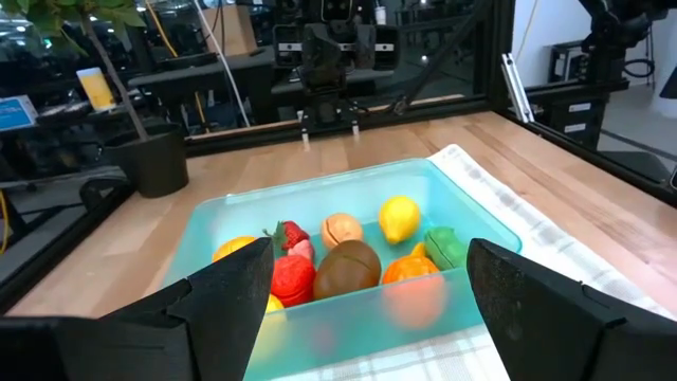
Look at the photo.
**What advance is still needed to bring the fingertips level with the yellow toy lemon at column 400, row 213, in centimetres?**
22.5 cm.

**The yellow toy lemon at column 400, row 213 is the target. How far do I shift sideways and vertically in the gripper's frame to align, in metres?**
Right: 0.049 m, then down: 0.082 m.

